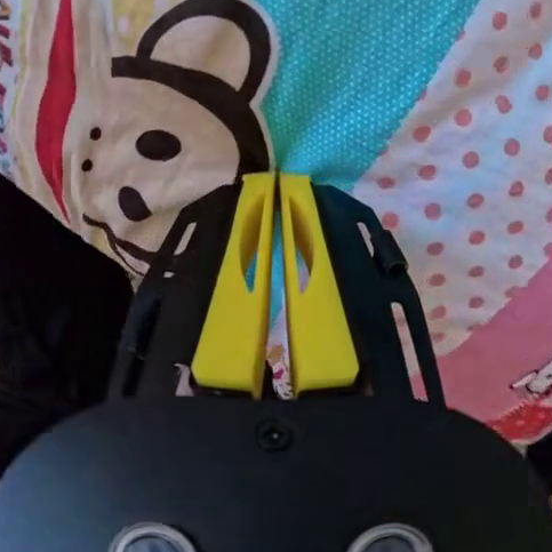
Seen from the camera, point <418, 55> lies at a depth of 8.7 cm.
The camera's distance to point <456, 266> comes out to 14.2 cm.
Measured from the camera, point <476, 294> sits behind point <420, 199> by 2.6 cm.
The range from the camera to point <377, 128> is 10.8 cm.
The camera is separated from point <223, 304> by 7.7 cm.
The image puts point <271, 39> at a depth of 9.3 cm.
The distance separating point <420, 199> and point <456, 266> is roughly 4.3 cm.
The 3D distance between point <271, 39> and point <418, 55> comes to 5.4 cm.
